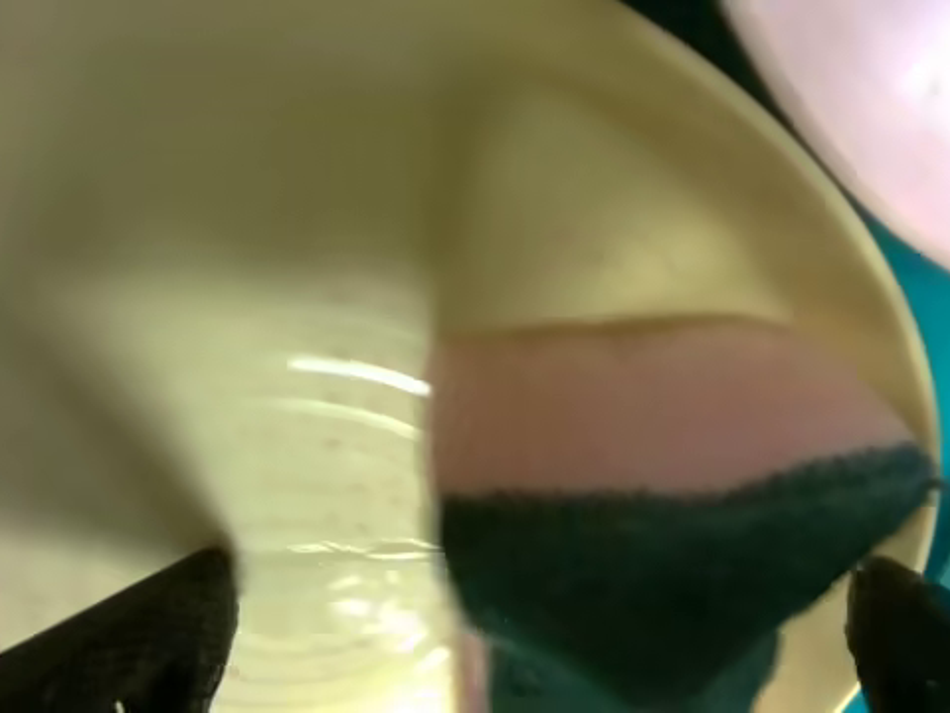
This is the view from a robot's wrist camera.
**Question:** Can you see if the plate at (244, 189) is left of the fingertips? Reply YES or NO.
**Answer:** YES.

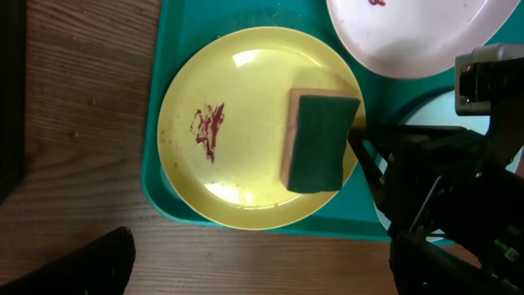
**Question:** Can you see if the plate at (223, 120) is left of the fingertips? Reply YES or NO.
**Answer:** YES.

